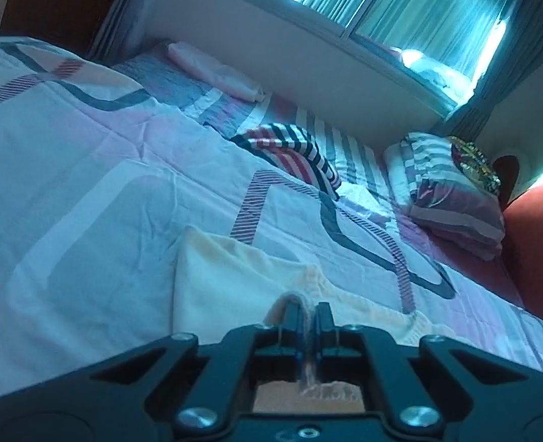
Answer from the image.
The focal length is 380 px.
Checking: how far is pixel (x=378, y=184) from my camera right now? 1.61 meters
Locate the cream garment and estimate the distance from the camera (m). (x=238, y=277), 0.34 meters
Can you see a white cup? nope
